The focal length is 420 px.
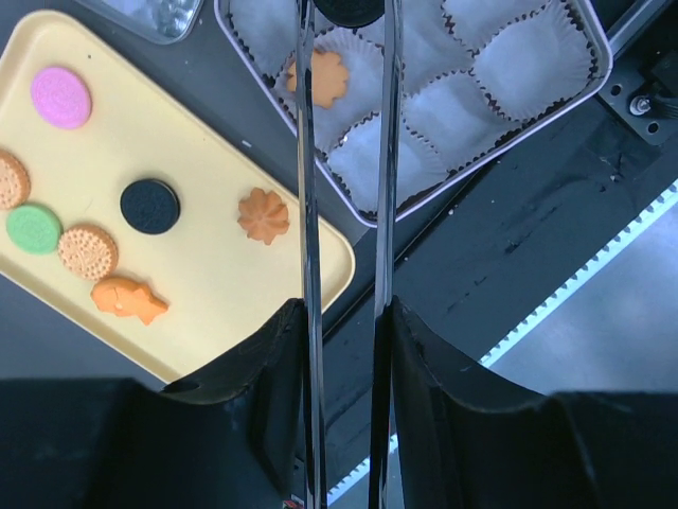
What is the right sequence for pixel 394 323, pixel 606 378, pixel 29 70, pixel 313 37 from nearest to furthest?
pixel 394 323 < pixel 313 37 < pixel 29 70 < pixel 606 378

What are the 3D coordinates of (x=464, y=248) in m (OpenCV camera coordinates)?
(0.099, -0.005, 0.340)

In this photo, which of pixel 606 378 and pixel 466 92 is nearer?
pixel 466 92

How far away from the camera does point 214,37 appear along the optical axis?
0.980 ft

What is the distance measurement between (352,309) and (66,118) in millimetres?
275

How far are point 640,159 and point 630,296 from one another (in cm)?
11.6

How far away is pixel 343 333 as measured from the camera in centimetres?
37.5

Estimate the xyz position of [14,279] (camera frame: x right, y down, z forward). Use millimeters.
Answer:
(-291, 21, 360)

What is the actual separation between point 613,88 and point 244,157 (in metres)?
0.272

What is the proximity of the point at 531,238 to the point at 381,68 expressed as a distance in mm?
177

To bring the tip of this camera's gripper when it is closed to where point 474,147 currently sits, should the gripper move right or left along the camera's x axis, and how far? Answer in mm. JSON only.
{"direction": "right", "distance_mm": 90}

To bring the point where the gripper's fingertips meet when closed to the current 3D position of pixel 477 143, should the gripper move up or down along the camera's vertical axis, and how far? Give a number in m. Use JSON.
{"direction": "up", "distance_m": 0.097}

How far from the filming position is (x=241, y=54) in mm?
256

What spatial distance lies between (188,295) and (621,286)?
0.373 meters

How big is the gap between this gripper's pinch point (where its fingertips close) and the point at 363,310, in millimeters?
220

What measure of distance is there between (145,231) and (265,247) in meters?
0.098

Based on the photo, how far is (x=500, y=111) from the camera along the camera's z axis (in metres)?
0.276

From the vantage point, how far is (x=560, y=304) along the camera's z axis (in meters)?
0.353

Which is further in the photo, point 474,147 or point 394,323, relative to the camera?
point 474,147

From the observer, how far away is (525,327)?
36.1 centimetres

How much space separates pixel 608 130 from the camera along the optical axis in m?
0.302

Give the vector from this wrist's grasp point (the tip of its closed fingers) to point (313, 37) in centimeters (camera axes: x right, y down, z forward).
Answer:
(-2.1, -15.9, 11.5)

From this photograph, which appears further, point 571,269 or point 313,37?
point 571,269

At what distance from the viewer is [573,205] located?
1.055 feet

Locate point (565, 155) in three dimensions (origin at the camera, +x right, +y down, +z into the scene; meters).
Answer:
(0.167, -0.075, 0.311)

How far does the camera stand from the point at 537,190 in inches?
12.62

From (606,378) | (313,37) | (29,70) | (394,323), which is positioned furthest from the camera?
(606,378)
